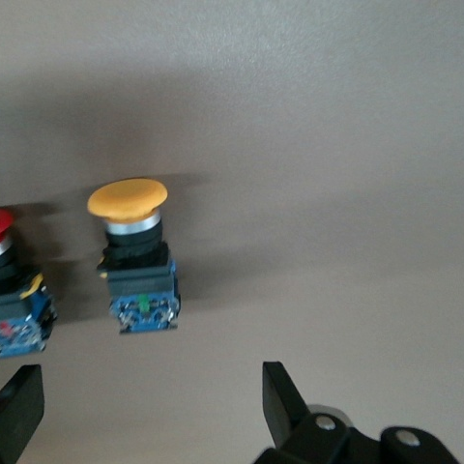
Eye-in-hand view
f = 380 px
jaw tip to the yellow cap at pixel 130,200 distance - 3.1 in
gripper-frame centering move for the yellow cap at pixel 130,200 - left 0.5 in and up 2.9 in
